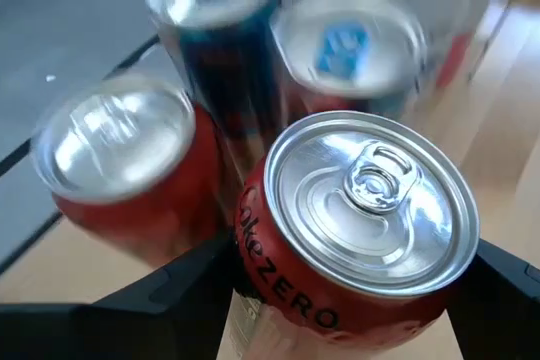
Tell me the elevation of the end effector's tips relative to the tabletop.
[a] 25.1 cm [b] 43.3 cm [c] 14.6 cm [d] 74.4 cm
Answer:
c
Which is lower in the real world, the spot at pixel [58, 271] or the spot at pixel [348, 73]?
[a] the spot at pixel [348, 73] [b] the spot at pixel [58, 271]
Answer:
b
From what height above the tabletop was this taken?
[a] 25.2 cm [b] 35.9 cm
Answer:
a
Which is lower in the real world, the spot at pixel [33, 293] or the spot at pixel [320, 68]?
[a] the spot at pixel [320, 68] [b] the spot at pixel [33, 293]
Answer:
b
